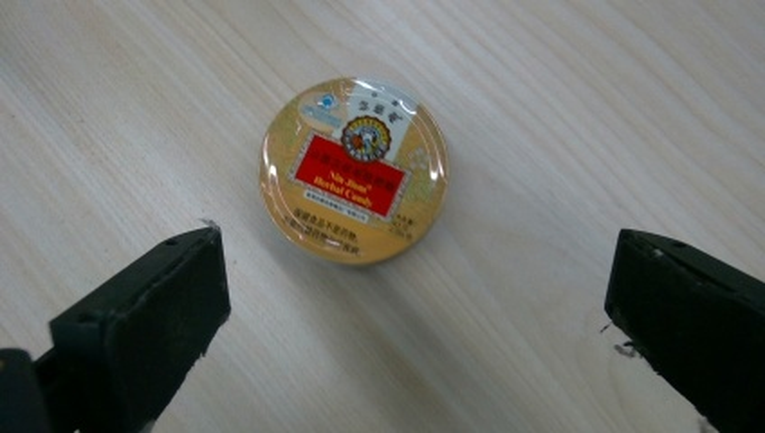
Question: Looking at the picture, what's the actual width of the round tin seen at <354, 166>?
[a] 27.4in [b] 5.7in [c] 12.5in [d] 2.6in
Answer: [d]

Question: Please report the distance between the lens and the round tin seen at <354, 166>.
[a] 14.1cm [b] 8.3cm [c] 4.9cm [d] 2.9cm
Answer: [a]

